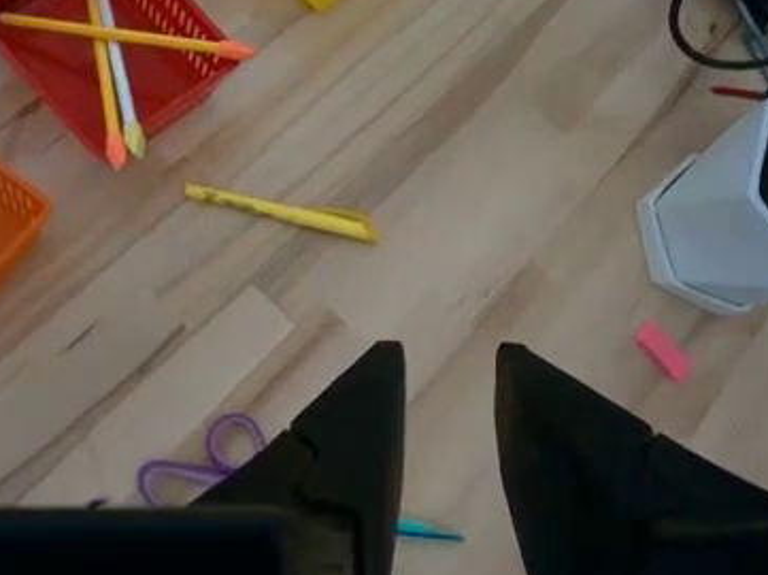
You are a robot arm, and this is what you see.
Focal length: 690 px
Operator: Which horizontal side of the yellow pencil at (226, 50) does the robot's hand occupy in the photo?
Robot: right
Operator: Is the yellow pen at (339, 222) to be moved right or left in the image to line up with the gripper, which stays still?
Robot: right
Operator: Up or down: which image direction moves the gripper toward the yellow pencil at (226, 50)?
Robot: up
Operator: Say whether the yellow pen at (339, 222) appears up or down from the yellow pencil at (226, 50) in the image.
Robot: down
